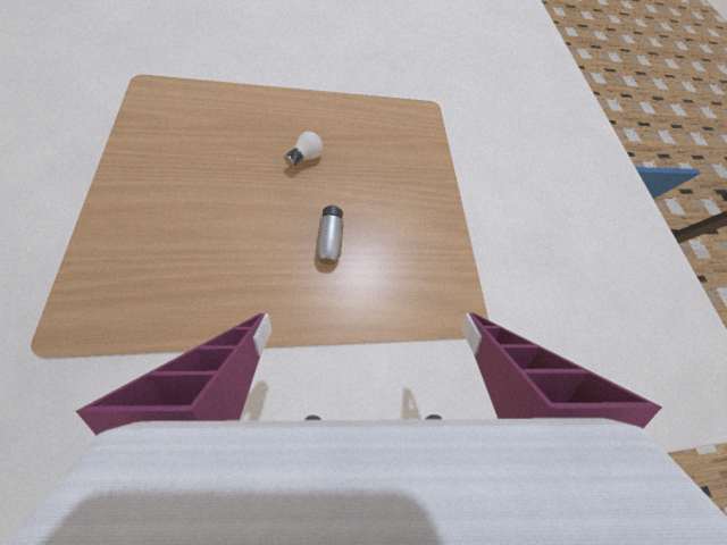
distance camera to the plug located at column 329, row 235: 225 mm.
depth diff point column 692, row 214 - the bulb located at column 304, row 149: 1452 mm.
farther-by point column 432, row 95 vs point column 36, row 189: 117 mm.
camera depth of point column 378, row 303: 232 mm.
